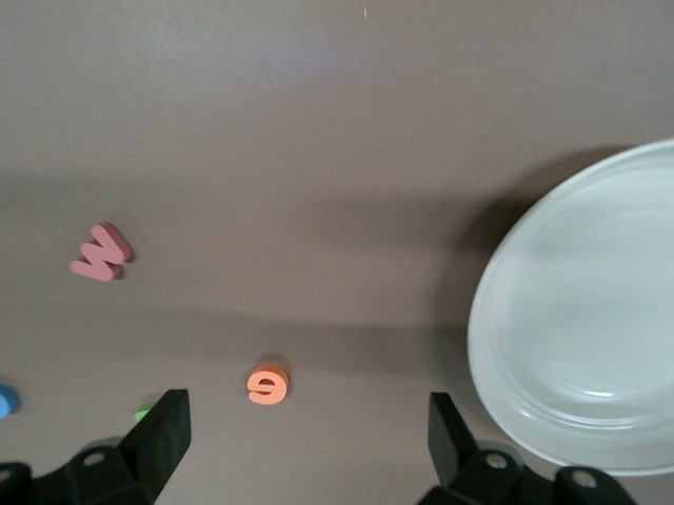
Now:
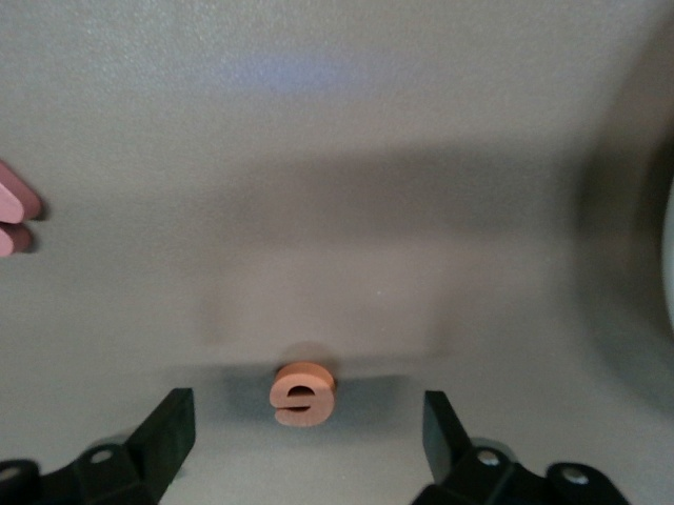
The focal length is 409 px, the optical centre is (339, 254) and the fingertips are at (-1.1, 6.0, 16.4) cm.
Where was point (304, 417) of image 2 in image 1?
[267, 398]
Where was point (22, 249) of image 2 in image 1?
[114, 276]
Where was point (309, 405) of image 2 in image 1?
[271, 391]
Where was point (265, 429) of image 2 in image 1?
[241, 404]
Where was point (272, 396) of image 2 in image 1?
[248, 383]
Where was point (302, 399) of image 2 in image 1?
[267, 387]
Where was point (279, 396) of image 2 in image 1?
[253, 383]
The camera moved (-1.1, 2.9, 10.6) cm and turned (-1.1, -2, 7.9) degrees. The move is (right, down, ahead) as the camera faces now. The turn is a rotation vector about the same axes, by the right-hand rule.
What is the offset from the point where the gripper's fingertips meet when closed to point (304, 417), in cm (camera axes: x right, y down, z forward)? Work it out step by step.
Same point in image 1: (267, 398)
Lens distortion: small
Corrected for the turn = (267, 398) rotated by (1.1, 2, -7.9) degrees = (302, 396)
Disparity in y = 396 - 417 = -21 px
Pixels from centre = 396 - 254 = 142 px
Depth = (focal length * move down - pixels from centre * move ahead) / disparity = (409 * 2.9 - 142 * 10.6) / (-21) = (1186.1 - 1505.2) / (-21) = -319.1 / (-21) = 15.2 cm
Right of the camera = (x - centre x) * depth / focal length = (304 - 339) * 15.2 / 409 = -1.3 cm
Down from the camera = (y - centre y) * depth / focal length = (417 - 254) * 15.2 / 409 = 6.1 cm
Offset = (right, down, depth) - fingertips = (-1.3, 6.1, 15.2) - (-1.1, 6.0, 16.4) = (-0.2, 0.1, -1.2) cm
Would closing now pinch that exact spot? yes
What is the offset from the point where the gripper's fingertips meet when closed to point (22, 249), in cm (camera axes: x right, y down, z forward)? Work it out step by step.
Same point in image 1: (114, 276)
Lens distortion: small
Corrected for the turn = (114, 276) rotated by (1.1, 2, -7.9) degrees = (137, 297)
Disparity in x = 137 - 22 = 115 px
Pixels from centre = 137 - 339 = -202 px
Depth = (focal length * move right - pixels from centre * move ahead) / disparity = (409 * (-1.1) - (-202) * 10.6) / 115 = (-449.9 - (-2141.2)) / 115 = 1691.3 / 115 = 14.7 cm
Right of the camera = (x - centre x) * depth / focal length = (22 - 339) * 14.7 / 409 = -11.4 cm
Down from the camera = (y - centre y) * depth / focal length = (249 - 254) * 14.7 / 409 = -0.2 cm
Offset = (right, down, depth) - fingertips = (-11.4, -0.2, 14.7) - (-1.1, 6.0, 16.4) = (-10.3, -6.2, -1.7) cm
Would closing now pinch that exact spot? no
